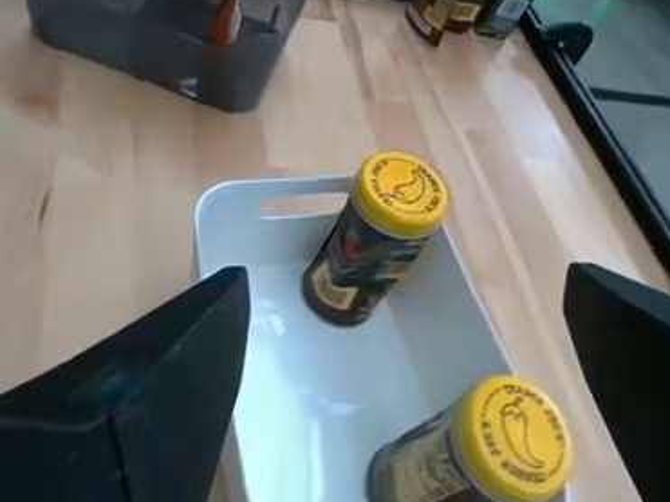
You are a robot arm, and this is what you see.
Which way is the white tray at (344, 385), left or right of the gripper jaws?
Left.
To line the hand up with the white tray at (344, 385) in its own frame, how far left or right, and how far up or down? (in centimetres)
1.1 cm left, 16.7 cm down.
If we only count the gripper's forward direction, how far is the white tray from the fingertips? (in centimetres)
18.2 cm.
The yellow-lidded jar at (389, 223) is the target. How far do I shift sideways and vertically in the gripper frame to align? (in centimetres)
1.1 cm right, 5.8 cm down.
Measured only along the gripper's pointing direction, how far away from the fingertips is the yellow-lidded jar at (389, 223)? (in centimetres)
16.7 cm.
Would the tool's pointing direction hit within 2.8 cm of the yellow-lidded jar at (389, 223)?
No.
